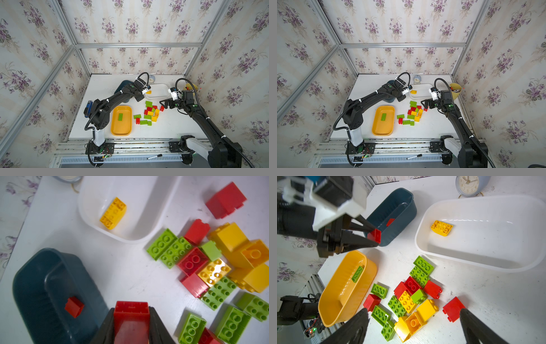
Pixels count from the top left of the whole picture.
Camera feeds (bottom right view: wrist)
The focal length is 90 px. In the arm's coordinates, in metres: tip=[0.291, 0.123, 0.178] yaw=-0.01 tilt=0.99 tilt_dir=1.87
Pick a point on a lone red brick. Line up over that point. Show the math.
Lone red brick: at (454, 308)
Spot straight below the gripper: (441, 309)
Error right in the image ~ 0.031 m
Error up in the image ~ 0.002 m
Image right, in the arm's axes = (cos(yaw), sin(yaw)) = (cos(-0.01), sin(-0.01)) = (1.000, -0.010)
Image up, in the arm's axes = (-sin(yaw), cos(yaw)) = (0.010, 1.000)
Move = error right * image right + error up * image up = 0.031 * (1.000, -0.010) + 0.002 * (0.010, 1.000) = (0.031, 0.002) m
Target = tip + move = (0.291, 0.123) + (0.031, 0.002) = (0.322, 0.125) m
Length of the move = sqrt(0.031**2 + 0.002**2) = 0.031 m
Already lined up (within 0.02 m)? 0.031 >= 0.02, so no
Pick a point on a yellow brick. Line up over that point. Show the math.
Yellow brick: at (441, 228)
Spot straight below the gripper: (441, 309)
Error right in the image ~ 0.035 m
Error up in the image ~ 0.212 m
Image right, in the arm's axes = (cos(yaw), sin(yaw)) = (cos(-0.01), sin(-0.01)) = (1.000, -0.010)
Image up, in the arm's axes = (-sin(yaw), cos(yaw)) = (0.010, 1.000)
Move = error right * image right + error up * image up = 0.035 * (1.000, -0.010) + 0.212 * (0.010, 1.000) = (0.037, 0.212) m
Target = tip + move = (0.291, 0.123) + (0.037, 0.212) = (0.328, 0.335) m
Length of the move = sqrt(0.037**2 + 0.212**2) = 0.215 m
Already lined up (within 0.02 m)? 0.215 >= 0.02, so no
